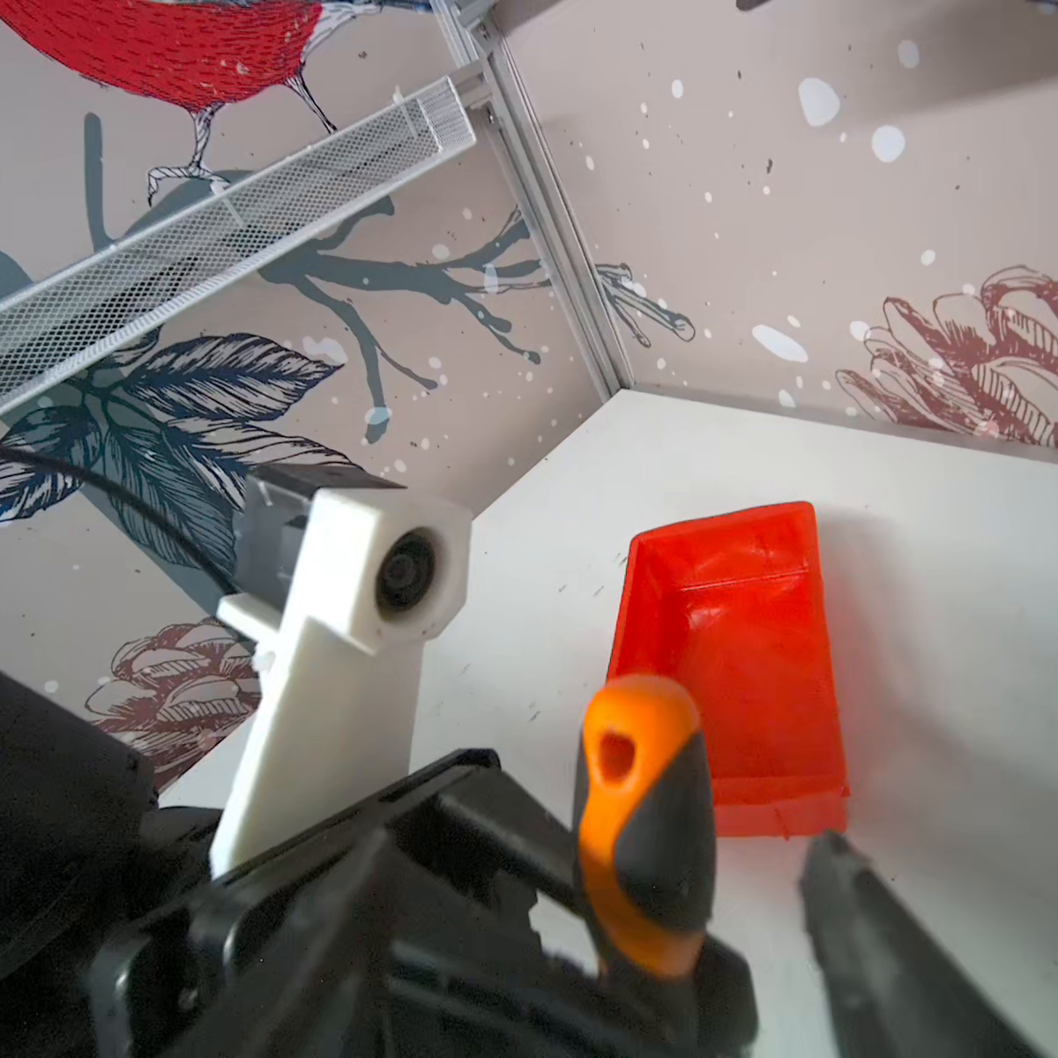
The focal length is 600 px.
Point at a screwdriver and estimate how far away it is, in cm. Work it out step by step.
Location: (644, 824)
Edges: (577, 859), (715, 859)
Apparent size = 715 - 577 = 138 px
Physical size: about 2.3 cm
Depth = focal length * physical size / apparent size = 600 * 2.3 / 138 = 10.0 cm
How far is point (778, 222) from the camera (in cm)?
52.4
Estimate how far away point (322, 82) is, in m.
0.558
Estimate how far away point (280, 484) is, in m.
0.129
